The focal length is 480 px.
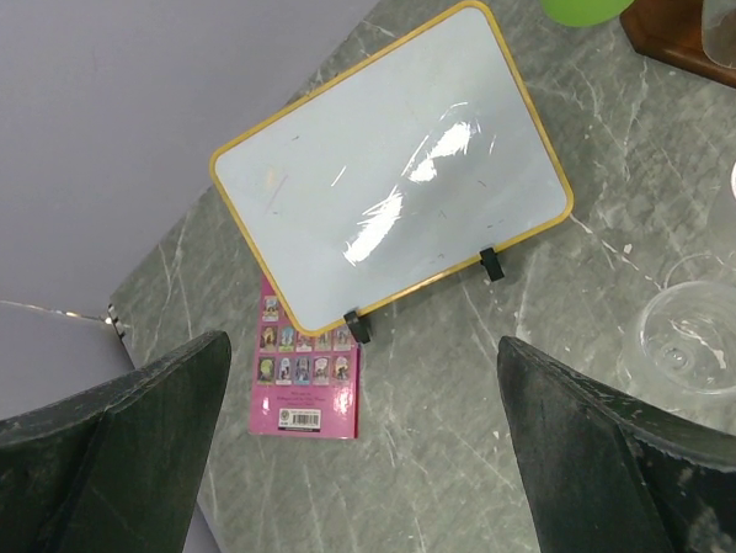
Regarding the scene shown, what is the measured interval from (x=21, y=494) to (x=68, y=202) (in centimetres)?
61.2

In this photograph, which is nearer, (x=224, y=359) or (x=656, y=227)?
(x=224, y=359)

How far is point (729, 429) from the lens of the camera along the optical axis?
1.206 ft

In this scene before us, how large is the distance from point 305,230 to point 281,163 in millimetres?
69

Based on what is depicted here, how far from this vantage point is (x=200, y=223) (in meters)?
0.668

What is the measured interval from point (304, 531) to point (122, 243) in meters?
0.445

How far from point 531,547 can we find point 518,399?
0.351 m

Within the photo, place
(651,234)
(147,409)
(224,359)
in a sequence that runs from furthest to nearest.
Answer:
(651,234) > (224,359) > (147,409)

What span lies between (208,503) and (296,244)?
31.8 centimetres

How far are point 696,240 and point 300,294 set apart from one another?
363 mm

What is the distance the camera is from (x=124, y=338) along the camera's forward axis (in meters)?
0.675

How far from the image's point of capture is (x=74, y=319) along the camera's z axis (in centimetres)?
68.0

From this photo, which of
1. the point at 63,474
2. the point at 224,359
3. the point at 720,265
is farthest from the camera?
the point at 720,265

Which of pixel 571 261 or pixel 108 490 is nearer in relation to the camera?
pixel 108 490

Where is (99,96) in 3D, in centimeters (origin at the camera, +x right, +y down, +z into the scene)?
(-28.9, -19.3, 51.5)

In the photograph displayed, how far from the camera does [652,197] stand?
0.434 meters

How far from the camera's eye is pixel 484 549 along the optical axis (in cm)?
41.5

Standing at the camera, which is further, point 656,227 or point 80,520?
point 656,227

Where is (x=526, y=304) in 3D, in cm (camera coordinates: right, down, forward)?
(15.0, 2.7, 45.6)

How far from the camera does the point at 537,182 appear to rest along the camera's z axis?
438mm

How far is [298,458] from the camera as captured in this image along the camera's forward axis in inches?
20.15

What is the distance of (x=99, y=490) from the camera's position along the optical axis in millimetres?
78

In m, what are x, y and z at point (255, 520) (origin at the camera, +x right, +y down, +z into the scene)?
(-0.122, 0.264, 0.514)
